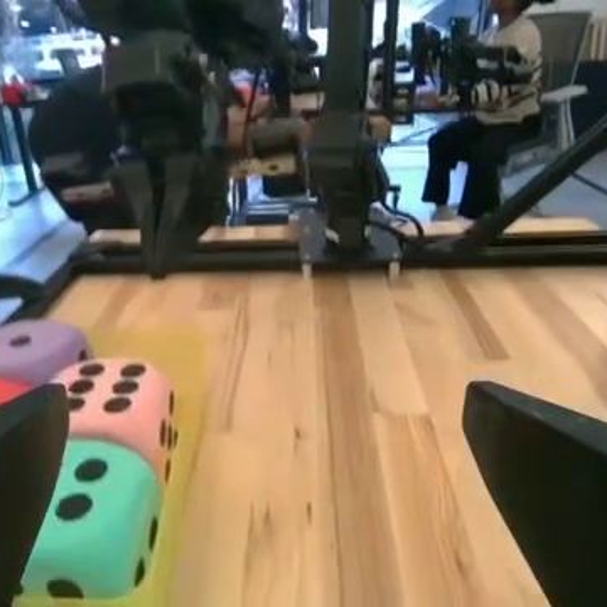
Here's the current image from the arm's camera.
**Seen from behind a backlit sign showing this photo, does the dice at (24, 353) appear to the right or left of the pink die at (122, 402)?
A. left
B. right**
B.

**To bring the pink die at (122, 402) within the gripper's grasp, should the gripper travel toward the camera image's left side?
A. no
B. yes**
B.

**Should the operator aim the camera further right or left to frame the dice at (24, 353) in the middle?
A. right
B. left**
B.

